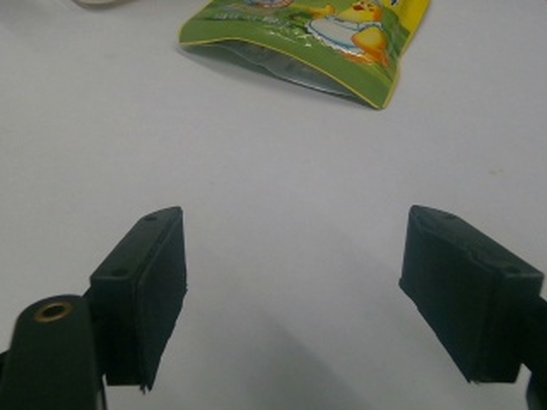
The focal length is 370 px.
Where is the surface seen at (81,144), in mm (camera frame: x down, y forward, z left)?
(-32, 193, 102)

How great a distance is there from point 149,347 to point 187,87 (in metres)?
0.189

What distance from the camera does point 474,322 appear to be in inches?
2.92

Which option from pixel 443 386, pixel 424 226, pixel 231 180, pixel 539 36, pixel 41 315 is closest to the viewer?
pixel 41 315

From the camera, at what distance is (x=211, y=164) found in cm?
18.9

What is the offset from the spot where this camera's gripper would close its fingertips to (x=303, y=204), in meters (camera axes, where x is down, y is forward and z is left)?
(-0.009, 0.064, -0.009)

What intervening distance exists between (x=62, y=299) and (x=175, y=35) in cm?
24.7

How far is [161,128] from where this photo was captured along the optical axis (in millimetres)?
204

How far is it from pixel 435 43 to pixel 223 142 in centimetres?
18.9

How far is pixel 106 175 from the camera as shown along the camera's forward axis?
0.180 m

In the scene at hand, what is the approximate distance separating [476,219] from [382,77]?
0.342 feet

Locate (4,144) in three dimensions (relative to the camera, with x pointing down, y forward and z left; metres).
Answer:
(-0.032, 0.190, 0.142)

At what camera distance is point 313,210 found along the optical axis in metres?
0.175

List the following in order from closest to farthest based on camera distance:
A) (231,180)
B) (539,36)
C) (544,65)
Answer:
(231,180) → (544,65) → (539,36)

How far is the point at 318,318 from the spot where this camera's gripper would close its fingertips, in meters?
0.047

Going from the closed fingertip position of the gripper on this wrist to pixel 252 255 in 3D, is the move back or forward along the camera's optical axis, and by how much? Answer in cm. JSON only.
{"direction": "forward", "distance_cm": 4.5}

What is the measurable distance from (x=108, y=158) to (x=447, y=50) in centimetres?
24.6

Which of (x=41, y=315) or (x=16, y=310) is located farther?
(x=16, y=310)

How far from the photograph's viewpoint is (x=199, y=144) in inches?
7.78

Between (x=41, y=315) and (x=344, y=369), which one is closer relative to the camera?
(x=41, y=315)

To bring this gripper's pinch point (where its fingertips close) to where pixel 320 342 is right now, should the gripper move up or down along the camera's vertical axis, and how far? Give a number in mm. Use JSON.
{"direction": "down", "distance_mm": 42}

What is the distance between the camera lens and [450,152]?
0.206 m

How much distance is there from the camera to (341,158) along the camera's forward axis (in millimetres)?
197

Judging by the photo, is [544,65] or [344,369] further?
[544,65]

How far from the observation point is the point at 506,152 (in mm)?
209

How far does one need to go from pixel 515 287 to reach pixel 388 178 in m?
0.127

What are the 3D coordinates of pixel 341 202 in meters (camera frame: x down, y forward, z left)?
(-0.001, 0.179, -0.032)
